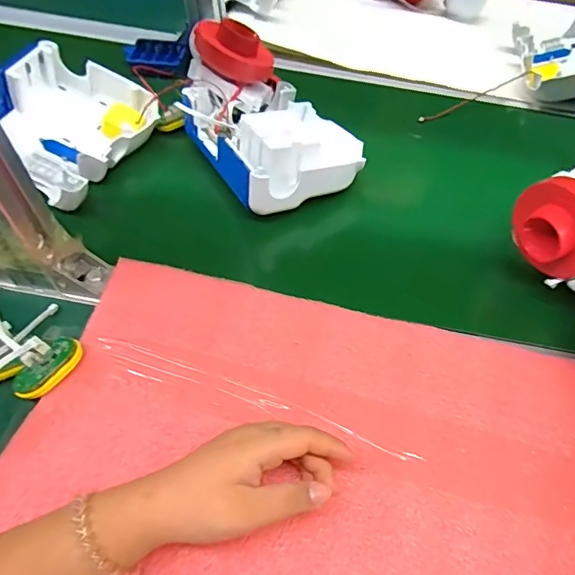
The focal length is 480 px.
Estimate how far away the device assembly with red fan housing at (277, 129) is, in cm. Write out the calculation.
Opposite edges: (191, 31), (345, 190)
Real size ≈ 23.7 cm
Size in the image = √((345 − 191)² + (190 − 31)²) = 221 px
Depth = focal length × real size ÷ size in the image = 480 × 23.7 ÷ 221 = 51.5 cm
